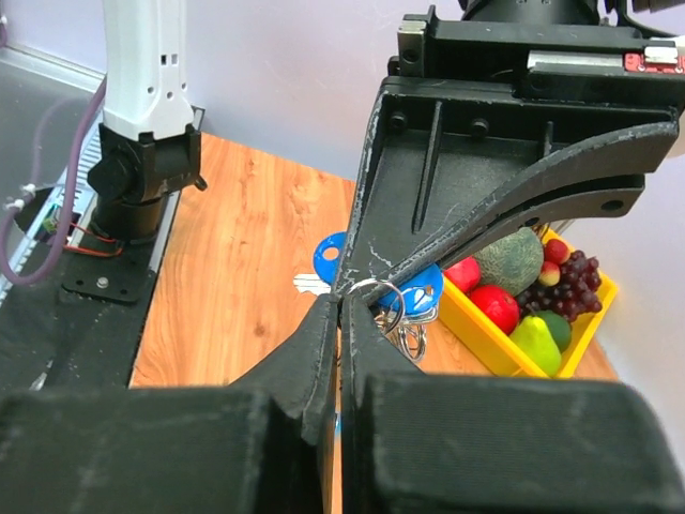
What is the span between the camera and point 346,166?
0.830m

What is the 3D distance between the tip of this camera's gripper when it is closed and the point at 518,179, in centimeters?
7.8

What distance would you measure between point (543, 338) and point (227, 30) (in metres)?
0.609

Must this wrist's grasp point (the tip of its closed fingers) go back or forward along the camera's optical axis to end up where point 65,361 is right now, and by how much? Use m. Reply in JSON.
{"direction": "forward", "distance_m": 0.238}

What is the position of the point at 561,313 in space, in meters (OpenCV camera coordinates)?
(0.331, 0.085, 0.696)

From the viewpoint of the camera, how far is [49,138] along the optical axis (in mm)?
556

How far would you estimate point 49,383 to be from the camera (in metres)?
0.369

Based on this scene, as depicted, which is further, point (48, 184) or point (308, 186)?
point (308, 186)

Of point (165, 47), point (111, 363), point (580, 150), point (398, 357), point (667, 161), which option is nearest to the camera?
point (398, 357)

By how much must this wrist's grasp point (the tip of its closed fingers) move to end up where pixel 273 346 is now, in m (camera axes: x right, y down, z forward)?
(-0.068, 0.079, 0.347)

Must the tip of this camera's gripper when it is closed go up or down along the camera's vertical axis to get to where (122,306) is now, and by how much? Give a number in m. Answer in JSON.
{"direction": "down", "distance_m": 0.032}

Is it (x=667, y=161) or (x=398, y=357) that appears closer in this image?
(x=398, y=357)

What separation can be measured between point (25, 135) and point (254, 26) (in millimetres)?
337

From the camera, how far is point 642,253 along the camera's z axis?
2.569 ft

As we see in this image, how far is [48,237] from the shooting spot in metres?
0.463

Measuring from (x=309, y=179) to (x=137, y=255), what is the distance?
33.0cm

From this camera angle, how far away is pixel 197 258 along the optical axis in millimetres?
533

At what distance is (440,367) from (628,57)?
0.483 metres

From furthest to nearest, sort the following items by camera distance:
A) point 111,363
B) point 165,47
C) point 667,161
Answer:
point 667,161
point 111,363
point 165,47

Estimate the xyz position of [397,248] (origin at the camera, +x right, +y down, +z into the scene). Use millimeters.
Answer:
(19, -3, 158)

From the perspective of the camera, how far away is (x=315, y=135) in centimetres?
78.4

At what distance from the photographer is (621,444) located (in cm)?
3.2

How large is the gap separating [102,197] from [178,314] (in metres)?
0.136

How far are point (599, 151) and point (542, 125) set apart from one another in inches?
0.84

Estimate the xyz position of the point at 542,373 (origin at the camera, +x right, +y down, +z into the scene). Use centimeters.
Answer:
(24.2, 14.1, 55.8)

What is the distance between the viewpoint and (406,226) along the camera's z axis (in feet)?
0.529

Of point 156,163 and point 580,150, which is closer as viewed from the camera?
point 580,150
